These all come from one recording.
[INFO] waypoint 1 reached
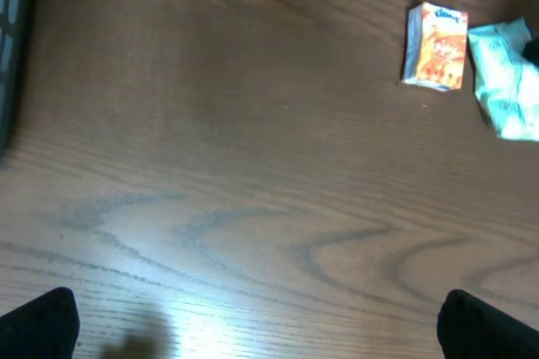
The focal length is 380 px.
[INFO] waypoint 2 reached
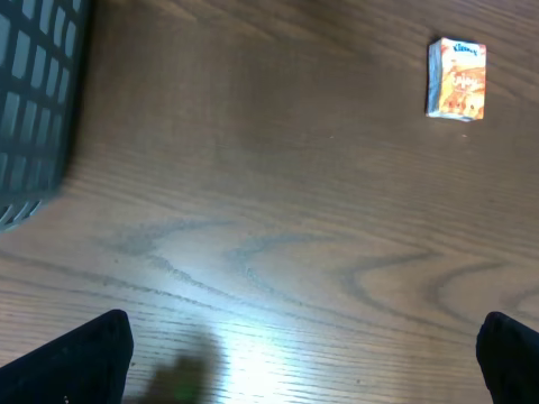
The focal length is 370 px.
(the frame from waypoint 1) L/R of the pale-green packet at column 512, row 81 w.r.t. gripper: right
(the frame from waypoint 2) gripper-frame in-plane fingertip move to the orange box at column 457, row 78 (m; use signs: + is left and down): -0.152, -0.026
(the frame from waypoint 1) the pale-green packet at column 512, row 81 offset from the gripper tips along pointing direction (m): 0.300
